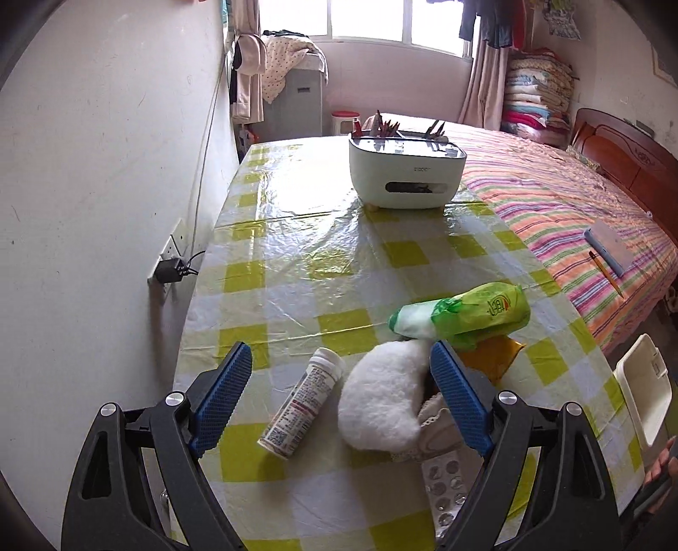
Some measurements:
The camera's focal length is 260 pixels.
[request] Where in the image can you see a white pill bottle?
[reply] (301,402)
[request] Give the pixel coordinates of the yellow wrapper.
[reply] (491,358)
[request] At what distance from the camera does the blister pack appear in cm? Number only.
[reply] 14.4
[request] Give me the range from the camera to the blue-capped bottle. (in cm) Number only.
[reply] not found
